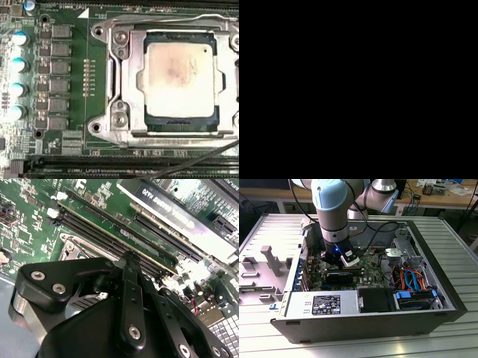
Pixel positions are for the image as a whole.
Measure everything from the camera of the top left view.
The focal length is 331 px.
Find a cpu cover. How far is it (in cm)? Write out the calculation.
Pixel: (122, 70)
Endpoints: (176, 17), (176, 147)
Apparent span = 147 - 17 = 130 px
True span: about 7.5 cm
Depth = focal length * true span / apparent span = 331 * 7.5 / 130 = 19.1 cm
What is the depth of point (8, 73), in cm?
18.9
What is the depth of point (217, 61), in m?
0.189
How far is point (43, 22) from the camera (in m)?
0.195
